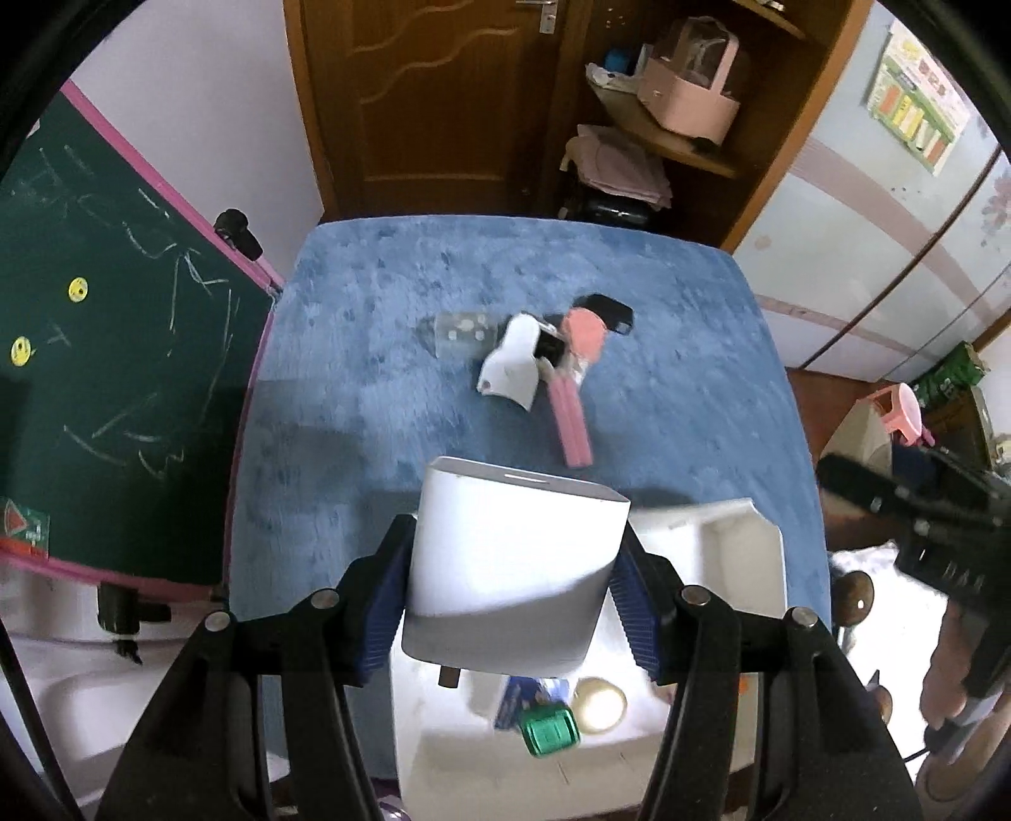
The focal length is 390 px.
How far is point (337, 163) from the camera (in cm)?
109.5
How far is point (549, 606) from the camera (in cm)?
9.4
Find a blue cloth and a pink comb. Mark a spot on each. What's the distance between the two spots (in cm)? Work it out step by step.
Blue cloth: pixel (441, 304), depth ≈ 41.3 cm
Pink comb: pixel (569, 424), depth ≈ 34.6 cm
Offset in the image plane ≈ 18.4 cm
Depth offset = 41.3 − 34.6 = 6.7 cm
Straight-line distance = √(offset in the image plane² + depth offset²) = √(18.4² + 6.7²) = 19.6 cm
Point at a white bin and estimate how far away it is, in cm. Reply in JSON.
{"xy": [745, 544], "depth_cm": 29.7}
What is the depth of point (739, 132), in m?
0.567
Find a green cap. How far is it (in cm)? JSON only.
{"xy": [550, 733], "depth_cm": 20.1}
